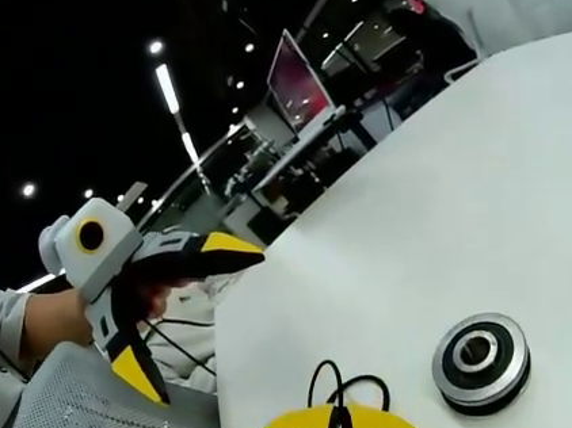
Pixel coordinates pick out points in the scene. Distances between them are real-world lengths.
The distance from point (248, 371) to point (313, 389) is 101 mm.
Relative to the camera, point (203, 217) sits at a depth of 4480 mm.
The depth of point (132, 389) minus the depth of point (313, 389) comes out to 53 mm.
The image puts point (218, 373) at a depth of 287 mm.
